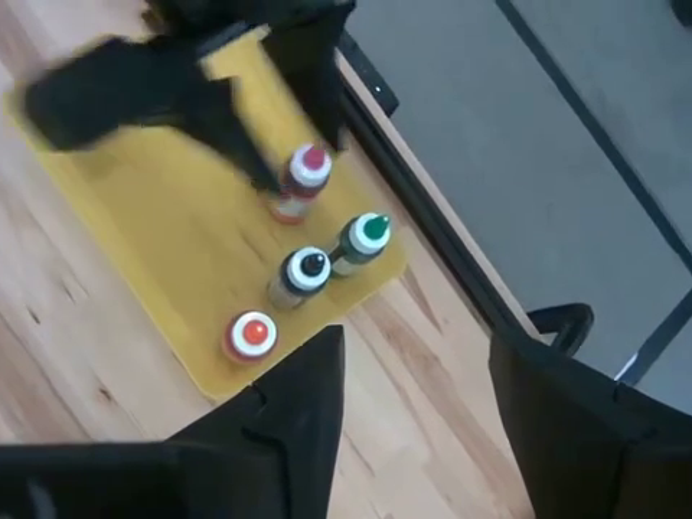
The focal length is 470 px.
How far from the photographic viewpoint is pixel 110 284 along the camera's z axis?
0.37m

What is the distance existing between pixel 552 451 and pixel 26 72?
1.542 ft

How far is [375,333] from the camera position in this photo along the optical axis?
42.4 cm

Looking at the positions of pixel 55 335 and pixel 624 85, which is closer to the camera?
pixel 55 335

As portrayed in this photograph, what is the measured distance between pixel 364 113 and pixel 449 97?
1.29 metres

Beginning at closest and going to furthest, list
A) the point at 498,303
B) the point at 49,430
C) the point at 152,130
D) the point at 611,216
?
the point at 49,430
the point at 152,130
the point at 498,303
the point at 611,216

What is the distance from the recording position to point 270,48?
26.3 centimetres

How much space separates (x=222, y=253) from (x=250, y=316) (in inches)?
4.63

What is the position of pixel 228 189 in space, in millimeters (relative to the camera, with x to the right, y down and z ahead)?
(-102, -61, 418)

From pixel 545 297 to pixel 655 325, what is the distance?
49.0 cm

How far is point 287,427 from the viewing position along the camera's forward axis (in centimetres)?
6.3

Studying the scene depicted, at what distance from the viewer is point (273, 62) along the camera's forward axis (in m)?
0.27

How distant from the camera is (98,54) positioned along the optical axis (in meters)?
0.18

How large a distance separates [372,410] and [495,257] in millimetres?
1220

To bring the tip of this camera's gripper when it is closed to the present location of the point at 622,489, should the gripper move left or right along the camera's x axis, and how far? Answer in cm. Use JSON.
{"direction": "right", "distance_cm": 1.8}

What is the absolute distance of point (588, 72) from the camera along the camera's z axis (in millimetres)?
1851

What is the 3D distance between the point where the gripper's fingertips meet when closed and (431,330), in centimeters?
34.3

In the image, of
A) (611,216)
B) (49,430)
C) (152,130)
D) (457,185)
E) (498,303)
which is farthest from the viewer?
(611,216)

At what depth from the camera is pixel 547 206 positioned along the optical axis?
1.63 meters

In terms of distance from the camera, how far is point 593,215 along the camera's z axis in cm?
168.1

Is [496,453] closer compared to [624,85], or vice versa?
[496,453]

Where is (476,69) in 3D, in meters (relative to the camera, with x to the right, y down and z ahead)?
(0.482, -0.697, 1.690)

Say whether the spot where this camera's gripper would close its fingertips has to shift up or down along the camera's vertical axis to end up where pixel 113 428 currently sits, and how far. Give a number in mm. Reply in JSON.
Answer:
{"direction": "down", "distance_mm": 105}

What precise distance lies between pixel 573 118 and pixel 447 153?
23.94 inches

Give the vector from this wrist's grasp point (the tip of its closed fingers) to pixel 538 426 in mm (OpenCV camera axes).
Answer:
(17, 10, -29)

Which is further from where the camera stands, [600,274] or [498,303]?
[600,274]

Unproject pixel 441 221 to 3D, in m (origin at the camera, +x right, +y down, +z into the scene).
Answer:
(0.095, -0.037, 0.455)
